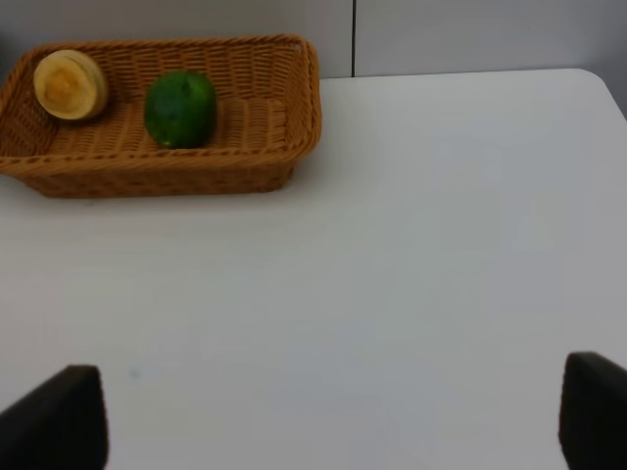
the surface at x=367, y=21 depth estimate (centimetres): 63
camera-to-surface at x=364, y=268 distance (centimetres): 48
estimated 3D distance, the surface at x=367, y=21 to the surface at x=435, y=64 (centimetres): 10
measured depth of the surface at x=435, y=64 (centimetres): 67
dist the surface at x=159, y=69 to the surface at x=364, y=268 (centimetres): 32
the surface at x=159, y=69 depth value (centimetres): 63
